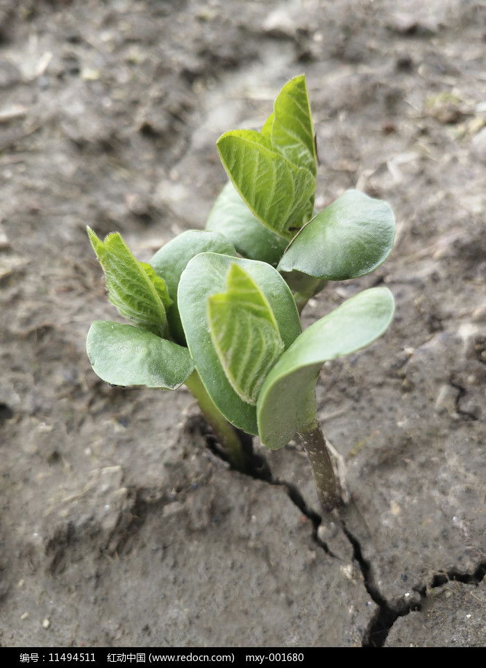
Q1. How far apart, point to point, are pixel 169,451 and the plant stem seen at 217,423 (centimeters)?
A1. 1.0 centimetres

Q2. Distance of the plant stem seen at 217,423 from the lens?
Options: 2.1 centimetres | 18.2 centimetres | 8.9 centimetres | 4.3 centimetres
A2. 8.9 centimetres

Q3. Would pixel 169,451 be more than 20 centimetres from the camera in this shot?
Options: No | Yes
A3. No

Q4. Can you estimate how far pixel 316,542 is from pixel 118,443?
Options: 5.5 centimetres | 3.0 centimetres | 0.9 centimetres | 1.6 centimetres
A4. 3.0 centimetres

